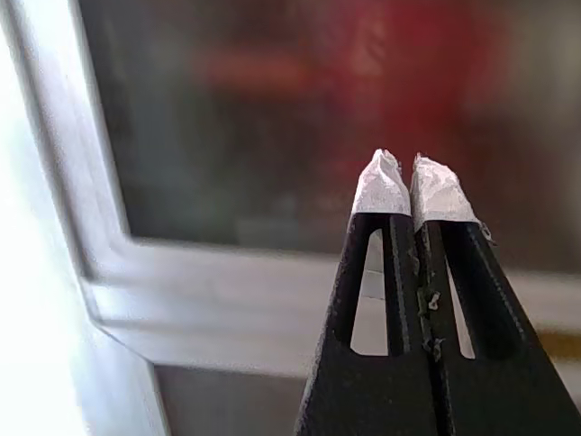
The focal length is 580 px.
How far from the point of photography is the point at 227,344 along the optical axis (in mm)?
420

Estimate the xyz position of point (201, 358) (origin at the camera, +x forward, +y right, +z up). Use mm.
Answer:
(431, -63, -102)

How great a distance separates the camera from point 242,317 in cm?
40.6

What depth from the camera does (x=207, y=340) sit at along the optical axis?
0.420 meters

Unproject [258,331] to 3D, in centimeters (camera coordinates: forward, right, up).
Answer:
(40.8, -2.0, -7.8)

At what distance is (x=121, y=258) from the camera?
0.402 m

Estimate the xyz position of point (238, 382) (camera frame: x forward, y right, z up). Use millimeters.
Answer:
(437, -37, -121)

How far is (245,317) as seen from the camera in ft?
1.329

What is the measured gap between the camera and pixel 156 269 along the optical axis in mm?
401

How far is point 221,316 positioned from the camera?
0.409 meters

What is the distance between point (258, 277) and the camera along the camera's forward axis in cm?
39.1

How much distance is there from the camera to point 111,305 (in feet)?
1.387

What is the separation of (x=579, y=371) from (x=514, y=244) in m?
0.112
